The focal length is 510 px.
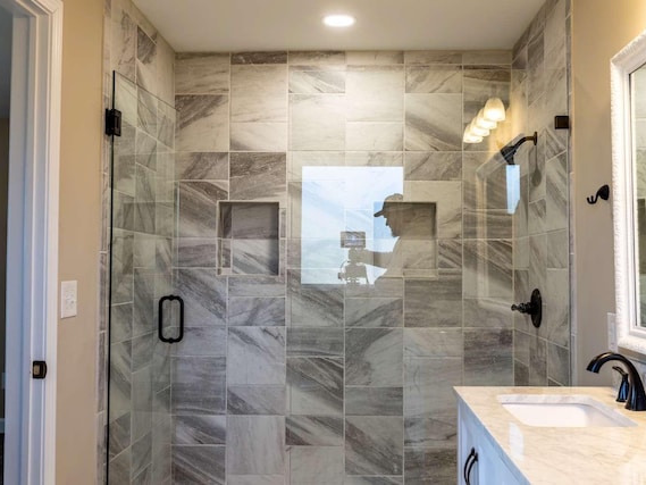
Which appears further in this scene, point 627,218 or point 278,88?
point 278,88

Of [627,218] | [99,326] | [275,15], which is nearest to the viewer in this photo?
[627,218]

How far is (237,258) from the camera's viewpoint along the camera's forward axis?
3.04 m

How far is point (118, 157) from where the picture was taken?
2401 millimetres

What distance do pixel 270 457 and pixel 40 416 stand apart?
1.46 m

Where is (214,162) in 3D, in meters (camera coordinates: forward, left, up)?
(3.07, 0.65, 0.47)

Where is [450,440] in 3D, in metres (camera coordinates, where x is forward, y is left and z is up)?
(2.82, -0.71, -1.10)

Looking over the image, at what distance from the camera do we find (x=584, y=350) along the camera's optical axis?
2.07 m

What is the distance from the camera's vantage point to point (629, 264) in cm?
166

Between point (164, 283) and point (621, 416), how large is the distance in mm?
2291

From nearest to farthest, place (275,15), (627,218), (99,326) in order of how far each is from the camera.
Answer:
(627,218) → (99,326) → (275,15)

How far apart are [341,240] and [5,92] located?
2.98m

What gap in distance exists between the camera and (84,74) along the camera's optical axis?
7.01ft

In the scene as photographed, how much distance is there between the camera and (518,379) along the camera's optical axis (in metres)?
2.70

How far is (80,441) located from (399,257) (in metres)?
1.74

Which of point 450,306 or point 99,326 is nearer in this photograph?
point 99,326

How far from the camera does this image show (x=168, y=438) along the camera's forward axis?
2979 mm

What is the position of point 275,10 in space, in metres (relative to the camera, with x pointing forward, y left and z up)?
(2.59, 0.24, 1.17)

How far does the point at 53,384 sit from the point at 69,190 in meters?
0.73

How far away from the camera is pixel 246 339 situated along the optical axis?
3.00 metres

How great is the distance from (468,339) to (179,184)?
1886 mm

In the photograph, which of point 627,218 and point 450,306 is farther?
point 450,306

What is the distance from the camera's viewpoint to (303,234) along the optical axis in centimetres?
291
